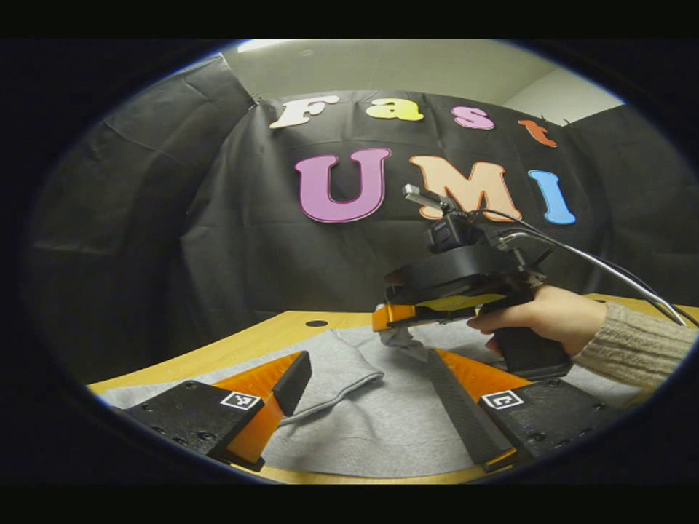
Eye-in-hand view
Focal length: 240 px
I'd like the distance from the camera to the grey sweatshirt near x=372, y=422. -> 14.4 cm
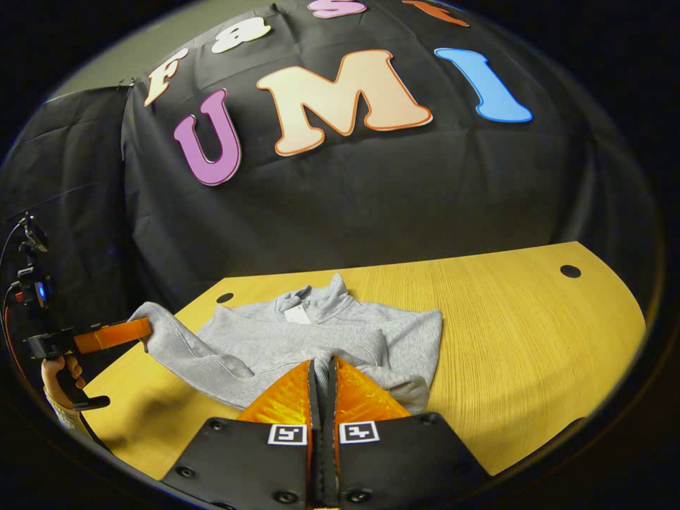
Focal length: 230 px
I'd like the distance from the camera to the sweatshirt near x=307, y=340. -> 33.1 cm
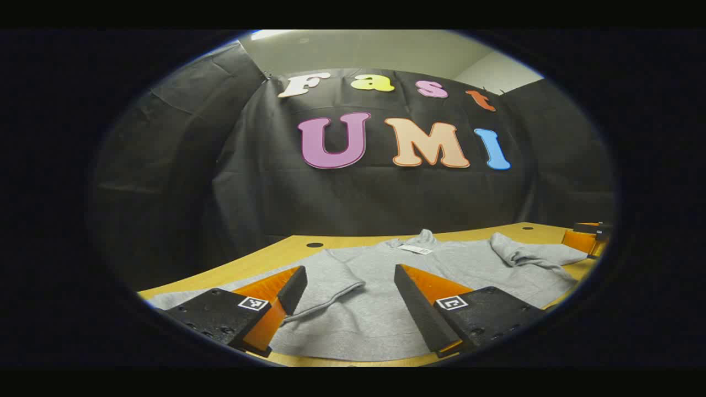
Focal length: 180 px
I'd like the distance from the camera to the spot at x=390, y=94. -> 62.5 cm
